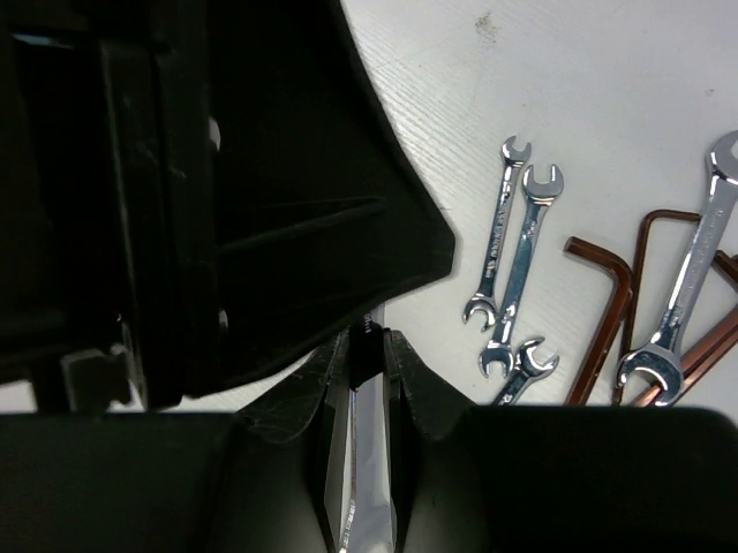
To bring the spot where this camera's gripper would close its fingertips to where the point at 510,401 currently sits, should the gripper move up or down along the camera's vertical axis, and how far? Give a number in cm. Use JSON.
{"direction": "down", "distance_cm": 5.7}

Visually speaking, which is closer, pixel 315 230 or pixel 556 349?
pixel 315 230

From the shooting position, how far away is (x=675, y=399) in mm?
262

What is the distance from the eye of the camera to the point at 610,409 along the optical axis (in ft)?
0.112

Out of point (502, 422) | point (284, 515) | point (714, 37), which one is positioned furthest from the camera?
point (714, 37)

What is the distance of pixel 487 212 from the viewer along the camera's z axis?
0.283 m

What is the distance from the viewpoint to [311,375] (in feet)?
0.327

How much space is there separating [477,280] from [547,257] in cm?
4.4

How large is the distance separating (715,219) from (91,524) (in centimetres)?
33.2

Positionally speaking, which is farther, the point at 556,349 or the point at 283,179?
the point at 556,349

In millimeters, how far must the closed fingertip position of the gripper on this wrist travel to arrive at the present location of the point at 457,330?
147

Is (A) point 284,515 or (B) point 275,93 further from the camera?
(B) point 275,93

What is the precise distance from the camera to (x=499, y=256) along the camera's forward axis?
0.921 ft

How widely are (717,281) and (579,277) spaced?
80 millimetres

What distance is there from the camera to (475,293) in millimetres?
282

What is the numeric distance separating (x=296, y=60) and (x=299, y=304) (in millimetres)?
47

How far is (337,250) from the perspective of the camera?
9.6 cm

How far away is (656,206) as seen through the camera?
0.891 feet

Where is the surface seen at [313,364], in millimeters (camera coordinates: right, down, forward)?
(-12, 21, 107)

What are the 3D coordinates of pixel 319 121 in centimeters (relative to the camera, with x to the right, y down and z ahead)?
(-0.9, -3.0, 8.8)

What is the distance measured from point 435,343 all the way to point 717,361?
0.546 ft

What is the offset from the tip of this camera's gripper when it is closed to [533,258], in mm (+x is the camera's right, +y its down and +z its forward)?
(103, -31, 130)

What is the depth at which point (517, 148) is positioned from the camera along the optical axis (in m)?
0.281

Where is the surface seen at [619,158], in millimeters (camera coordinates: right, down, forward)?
(155, -71, 274)

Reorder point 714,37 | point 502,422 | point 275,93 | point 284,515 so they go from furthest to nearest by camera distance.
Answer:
point 714,37 → point 275,93 → point 284,515 → point 502,422

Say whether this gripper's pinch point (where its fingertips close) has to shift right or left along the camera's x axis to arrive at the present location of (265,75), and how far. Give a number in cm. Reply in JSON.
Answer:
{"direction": "left", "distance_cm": 1.8}

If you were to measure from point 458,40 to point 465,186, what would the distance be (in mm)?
93
